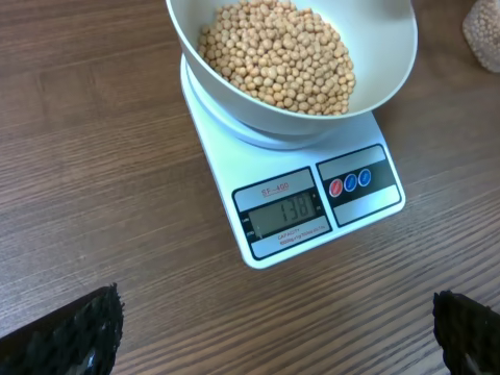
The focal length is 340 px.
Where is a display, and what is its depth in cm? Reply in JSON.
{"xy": [286, 213], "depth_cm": 26.2}
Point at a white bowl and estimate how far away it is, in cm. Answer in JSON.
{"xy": [374, 24], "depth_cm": 26.3}
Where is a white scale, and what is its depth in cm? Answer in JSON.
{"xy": [309, 186], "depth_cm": 27.1}
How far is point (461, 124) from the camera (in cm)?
35.8
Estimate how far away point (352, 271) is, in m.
0.28
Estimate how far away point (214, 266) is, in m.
0.26
